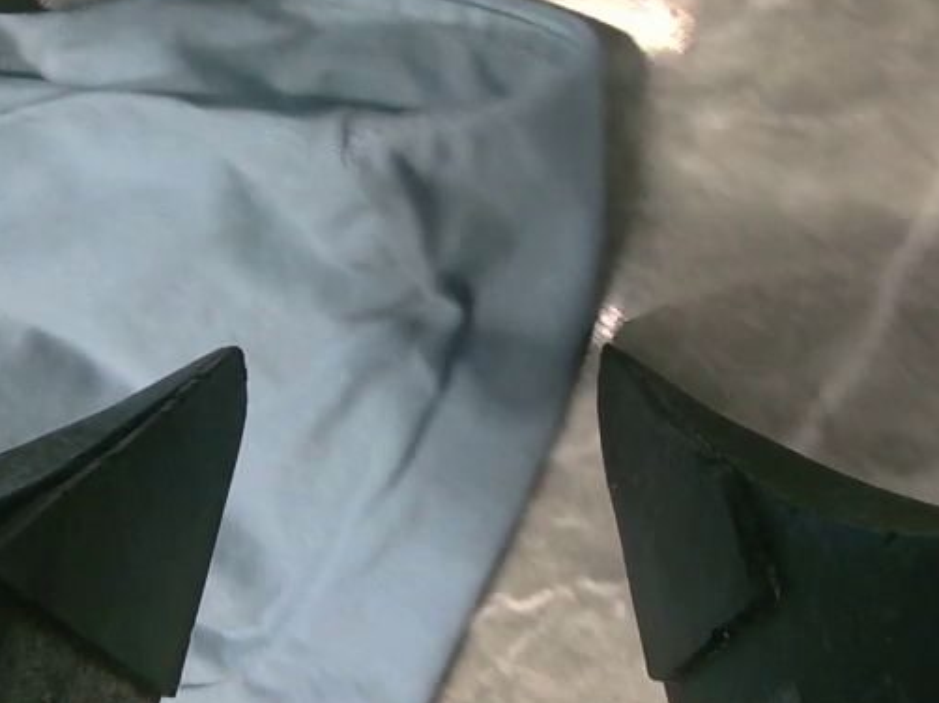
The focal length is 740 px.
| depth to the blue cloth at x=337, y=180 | 15.3 cm |
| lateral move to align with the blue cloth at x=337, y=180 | Left by 1.7 cm |
